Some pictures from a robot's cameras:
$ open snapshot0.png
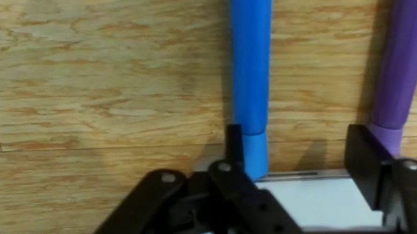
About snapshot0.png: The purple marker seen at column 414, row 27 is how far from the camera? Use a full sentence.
The purple marker seen at column 414, row 27 has a depth from the camera of 14.8 cm.
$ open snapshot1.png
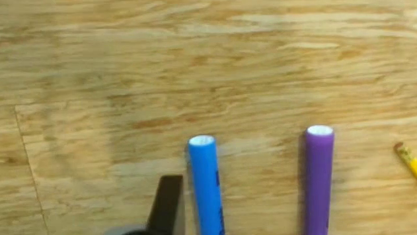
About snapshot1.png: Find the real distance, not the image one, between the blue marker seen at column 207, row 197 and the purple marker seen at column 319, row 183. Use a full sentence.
Measured in 3D, the distance from the blue marker seen at column 207, row 197 to the purple marker seen at column 319, row 183 is 7.5 cm.
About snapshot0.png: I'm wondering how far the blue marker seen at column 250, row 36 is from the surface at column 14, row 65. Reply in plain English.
Straight-line distance, the surface at column 14, row 65 to the blue marker seen at column 250, row 36: 11.0 cm.
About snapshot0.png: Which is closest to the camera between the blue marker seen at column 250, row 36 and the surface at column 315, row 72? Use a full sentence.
From the camera's viewpoint, the closer of the blue marker seen at column 250, row 36 and the surface at column 315, row 72 is the blue marker seen at column 250, row 36.
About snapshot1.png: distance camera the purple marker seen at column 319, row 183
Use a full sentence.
The z-distance from the camera to the purple marker seen at column 319, row 183 is 31.7 cm.
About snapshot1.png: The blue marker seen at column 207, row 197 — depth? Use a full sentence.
Seen from the camera, the blue marker seen at column 207, row 197 lies at a depth of 32.0 cm.
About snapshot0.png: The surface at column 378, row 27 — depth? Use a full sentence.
The image puts the surface at column 378, row 27 at a depth of 16.3 cm.
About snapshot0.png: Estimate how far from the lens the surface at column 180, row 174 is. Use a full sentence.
The image puts the surface at column 180, row 174 at a depth of 12.1 cm.
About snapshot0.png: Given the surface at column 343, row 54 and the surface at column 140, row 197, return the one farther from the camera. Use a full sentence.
Depth comparison of the surface at column 343, row 54 and the surface at column 140, row 197: the farther is the surface at column 343, row 54.
